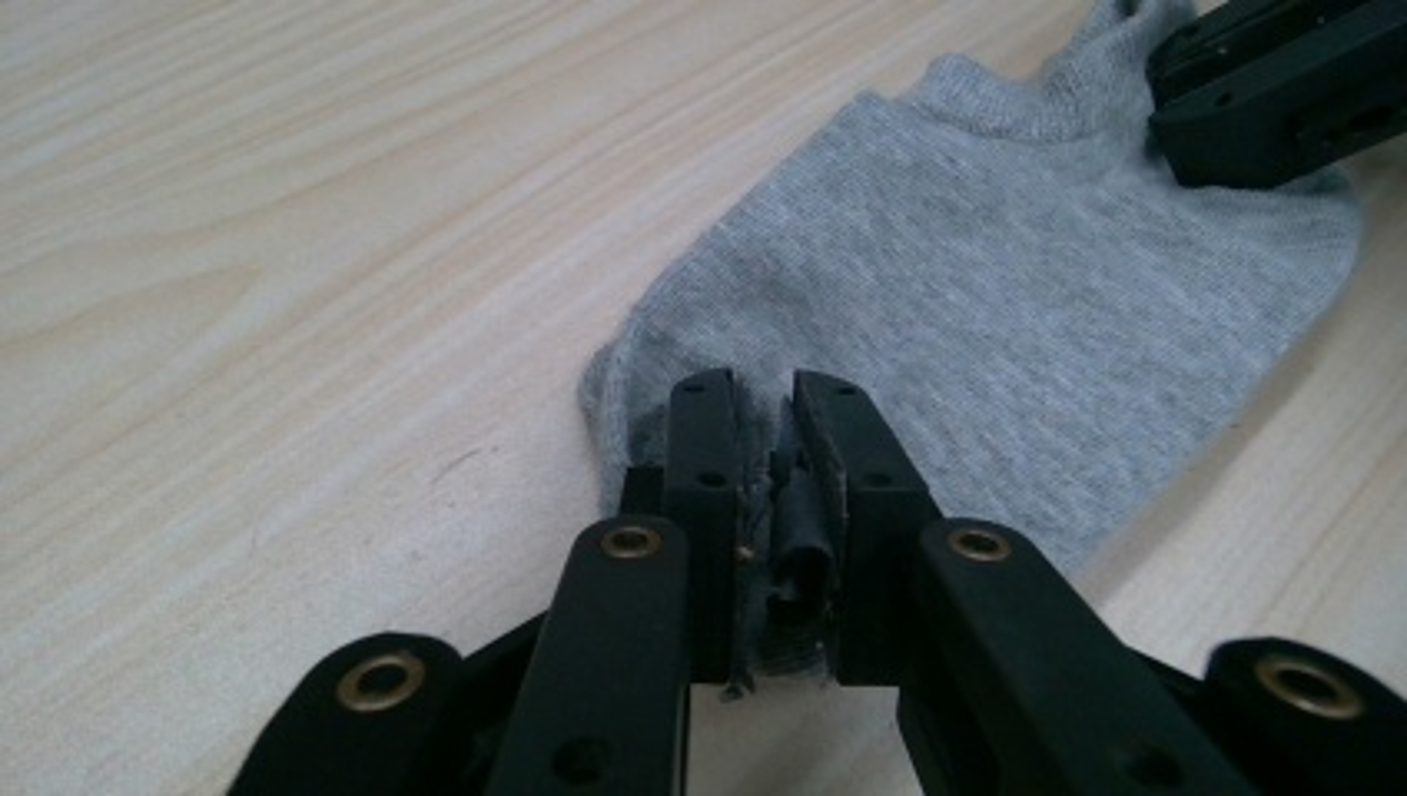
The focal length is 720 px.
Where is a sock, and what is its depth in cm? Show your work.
Position in the image: (1030, 283)
Edges: (799, 150), (1131, 512)
Size in pixels = sqrt((1131 - 799)^2 + (512 - 150)^2) = 491 px
Real size ≈ 8.5 cm
Depth = focal length * real size / size in pixels = 720 * 8.5 / 491 = 12.5 cm
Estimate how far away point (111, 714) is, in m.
0.100
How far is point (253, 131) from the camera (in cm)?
15.6
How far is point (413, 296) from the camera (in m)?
0.136
